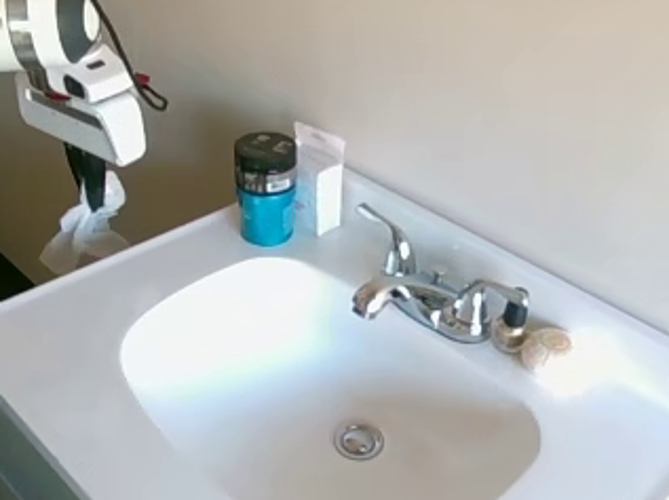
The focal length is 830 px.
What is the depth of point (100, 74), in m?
0.90
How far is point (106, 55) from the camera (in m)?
0.93
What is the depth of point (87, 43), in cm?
82.3
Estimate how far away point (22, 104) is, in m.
1.02
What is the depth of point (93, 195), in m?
1.03
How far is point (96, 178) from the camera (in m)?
1.01
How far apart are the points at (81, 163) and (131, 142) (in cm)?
11.0
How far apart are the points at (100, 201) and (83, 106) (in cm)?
16.4
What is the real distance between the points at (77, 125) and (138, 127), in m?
0.08
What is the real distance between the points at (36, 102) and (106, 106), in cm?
14.2
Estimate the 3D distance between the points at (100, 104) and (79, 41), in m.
0.10
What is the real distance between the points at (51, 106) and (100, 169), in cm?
9.2
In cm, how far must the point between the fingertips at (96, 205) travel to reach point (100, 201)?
1.4
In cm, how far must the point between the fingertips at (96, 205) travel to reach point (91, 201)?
2.2
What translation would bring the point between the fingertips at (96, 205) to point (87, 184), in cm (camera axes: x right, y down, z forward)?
-0.1, -2.4, -3.4
